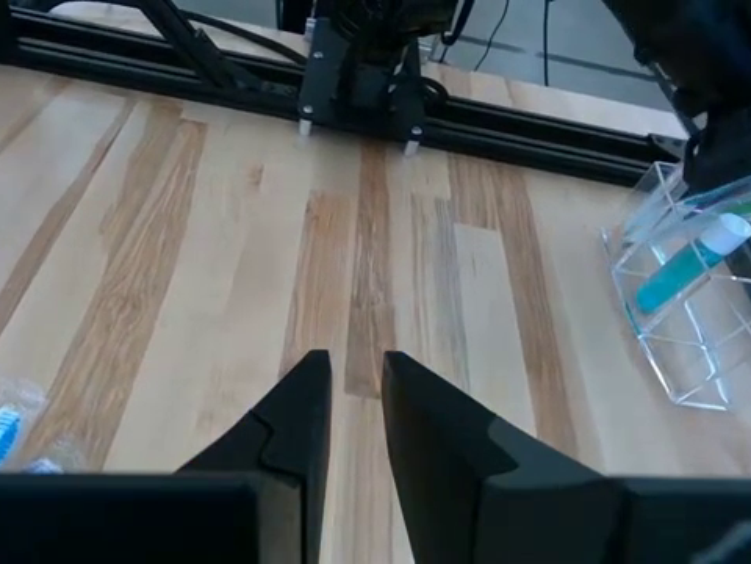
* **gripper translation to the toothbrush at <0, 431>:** left by 16.3 cm; down by 10.0 cm; forward by 11.2 cm
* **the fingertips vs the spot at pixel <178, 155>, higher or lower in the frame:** lower
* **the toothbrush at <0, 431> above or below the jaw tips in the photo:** below
